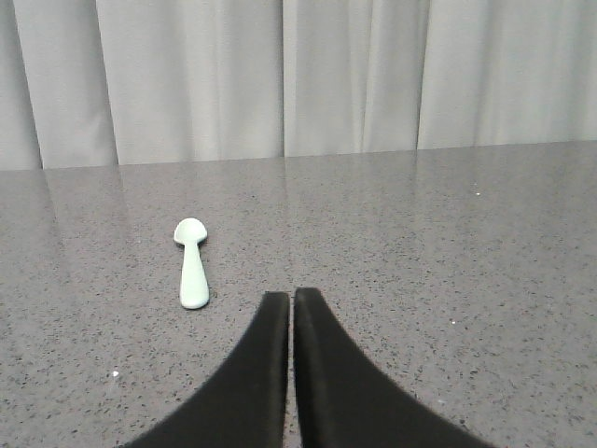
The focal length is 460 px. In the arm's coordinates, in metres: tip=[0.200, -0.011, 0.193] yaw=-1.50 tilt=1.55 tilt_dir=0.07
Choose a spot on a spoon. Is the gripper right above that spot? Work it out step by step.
Spoon: pixel (191, 264)
Where the gripper would land: below the image
Error right in the image ≈ -0.084 m
Error up in the image ≈ 0.249 m
Image right, in the arm's axes = (cos(yaw), sin(yaw)) = (cos(-1.50), sin(-1.50)) = (0.071, -0.997)
Image up, in the arm's axes = (-sin(yaw), cos(yaw)) = (0.997, 0.071)
Move = error right · image right + error up · image up = -0.084 · (0.071, -0.997) + 0.249 · (0.997, 0.071) = (0.242, 0.101) m
Goal = tip + move = (0.200, -0.011) + (0.242, 0.101) = (0.442, 0.090) m
Distance to move = √(0.242² + 0.101²) = 0.262 m
Lined up (within 0.02 m)? 0.262 ≥ 0.02, so no
